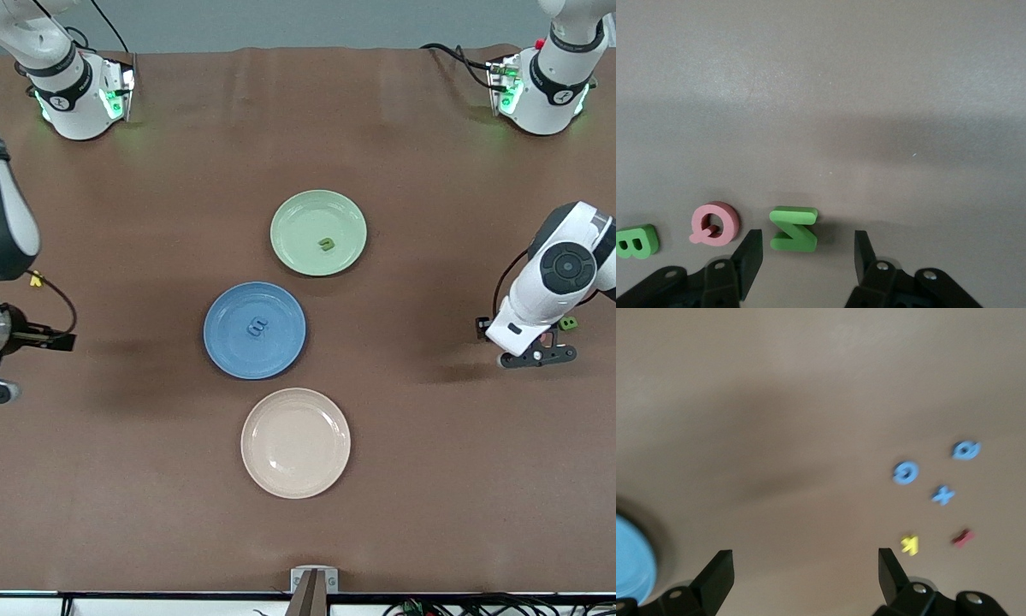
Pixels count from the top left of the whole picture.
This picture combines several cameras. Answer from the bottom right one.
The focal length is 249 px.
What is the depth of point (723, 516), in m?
0.35
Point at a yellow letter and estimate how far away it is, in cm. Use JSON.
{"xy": [910, 545], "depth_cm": 38.6}
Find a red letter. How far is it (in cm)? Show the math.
Location: (962, 537)
Opposite edges: (954, 545), (971, 530)
Size in pixels = sqrt((971 - 954)**2 + (545 - 530)**2) = 23 px
Physical size ~ 3.5 cm
Depth = focal length * physical size / size in pixels = 249 * 3.5 / 23 = 37.9 cm
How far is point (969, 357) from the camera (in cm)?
30.1
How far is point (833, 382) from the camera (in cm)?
30.1
